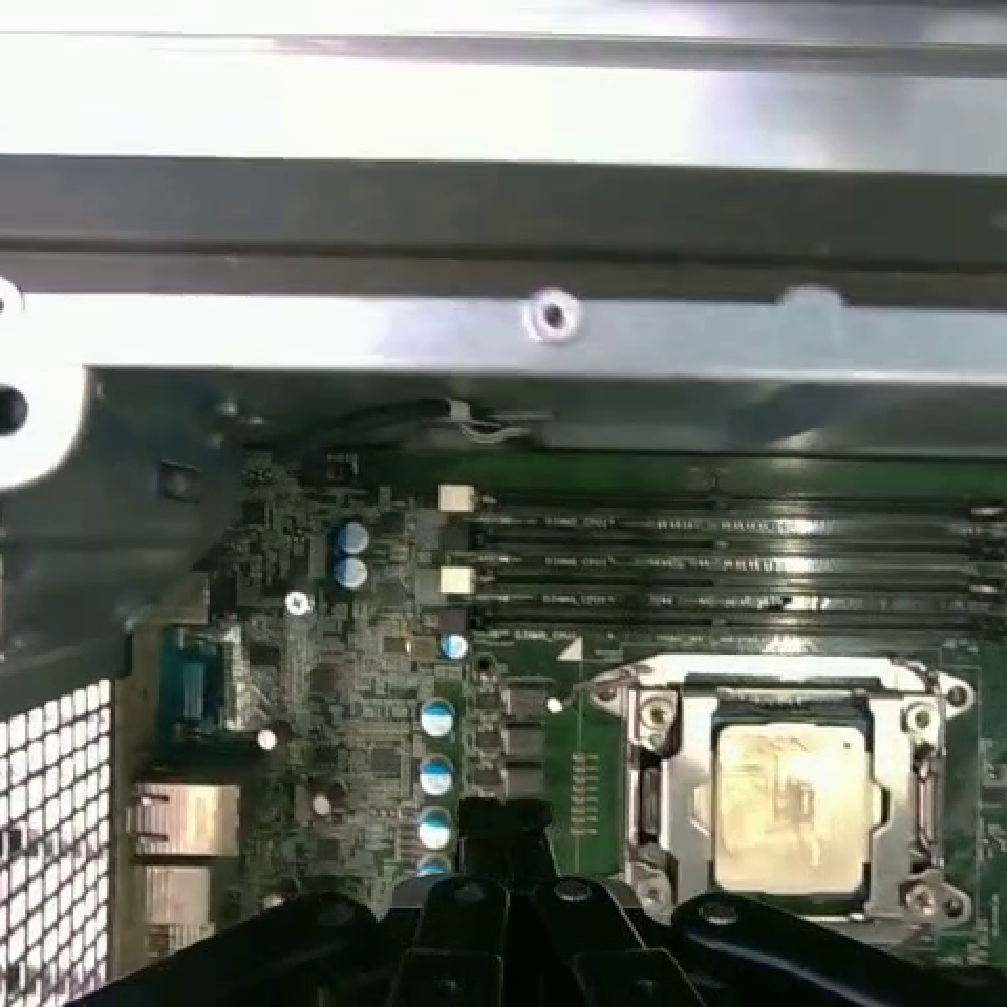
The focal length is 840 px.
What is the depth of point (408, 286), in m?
0.074
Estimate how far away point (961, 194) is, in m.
0.073
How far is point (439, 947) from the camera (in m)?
0.097
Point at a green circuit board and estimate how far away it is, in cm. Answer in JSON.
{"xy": [340, 649], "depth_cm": 22.1}
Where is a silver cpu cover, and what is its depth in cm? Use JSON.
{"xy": [783, 775], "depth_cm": 21.2}
